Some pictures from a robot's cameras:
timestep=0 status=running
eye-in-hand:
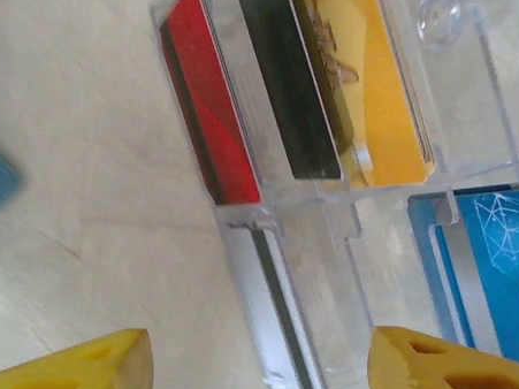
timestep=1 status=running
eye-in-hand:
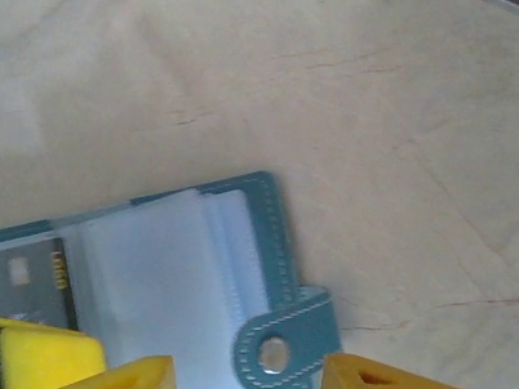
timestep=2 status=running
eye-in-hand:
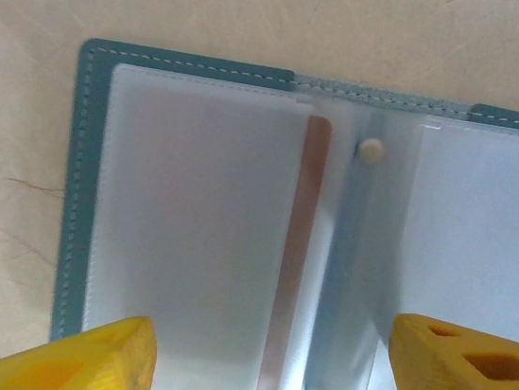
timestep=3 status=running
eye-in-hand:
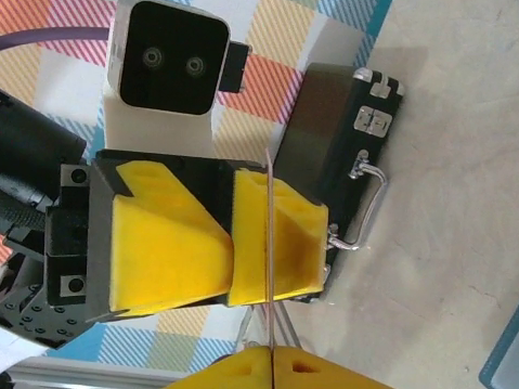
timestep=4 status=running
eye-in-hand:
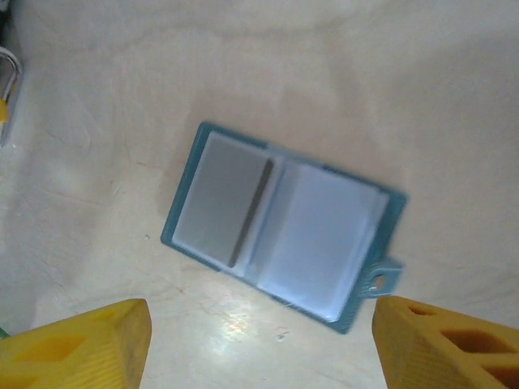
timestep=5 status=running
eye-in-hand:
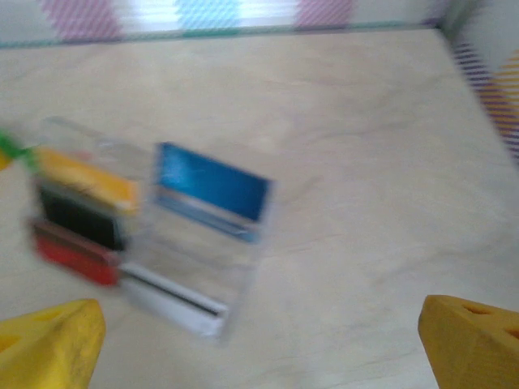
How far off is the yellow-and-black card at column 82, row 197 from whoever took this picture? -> Around 25.1 cm
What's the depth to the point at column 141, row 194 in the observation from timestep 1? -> Around 19.6 cm
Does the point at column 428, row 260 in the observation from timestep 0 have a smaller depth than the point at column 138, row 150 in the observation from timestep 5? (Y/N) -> Y
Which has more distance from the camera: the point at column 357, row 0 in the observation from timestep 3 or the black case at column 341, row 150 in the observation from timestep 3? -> The point at column 357, row 0 in the observation from timestep 3
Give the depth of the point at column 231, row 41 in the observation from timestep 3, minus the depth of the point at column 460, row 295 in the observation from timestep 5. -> -11.7 cm
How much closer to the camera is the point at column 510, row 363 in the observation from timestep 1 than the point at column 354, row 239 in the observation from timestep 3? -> 35.2 cm
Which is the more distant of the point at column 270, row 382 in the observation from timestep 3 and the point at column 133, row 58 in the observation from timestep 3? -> The point at column 133, row 58 in the observation from timestep 3
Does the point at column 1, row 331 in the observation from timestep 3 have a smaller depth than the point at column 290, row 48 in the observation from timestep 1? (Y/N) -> N
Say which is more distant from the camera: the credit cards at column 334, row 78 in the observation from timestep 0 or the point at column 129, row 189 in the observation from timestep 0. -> The point at column 129, row 189 in the observation from timestep 0
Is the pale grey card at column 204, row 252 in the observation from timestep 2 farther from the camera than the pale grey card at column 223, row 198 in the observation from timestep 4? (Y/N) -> N
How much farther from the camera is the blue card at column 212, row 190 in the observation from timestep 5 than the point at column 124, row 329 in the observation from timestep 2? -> 15.1 cm
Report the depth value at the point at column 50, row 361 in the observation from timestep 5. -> Around 7.2 cm
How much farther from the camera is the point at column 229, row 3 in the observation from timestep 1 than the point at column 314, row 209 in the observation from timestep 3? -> 2.6 cm
